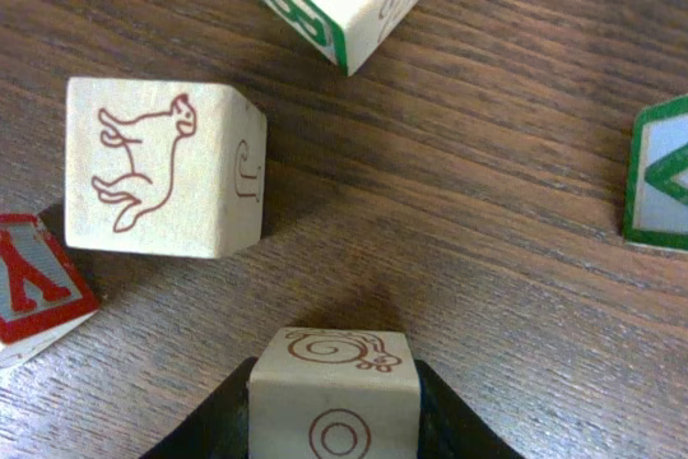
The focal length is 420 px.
Query: tool tip to the green-marked cube @ column 686, row 174, distance please
Answer in cm. Digits only.
Result: 8.2
Query: What planar move lines the claw up with the block @ column 164, row 171, no forward motion? Answer in cm. Digits only. Count right and up as positive.
Result: (-2.9, 5.0)
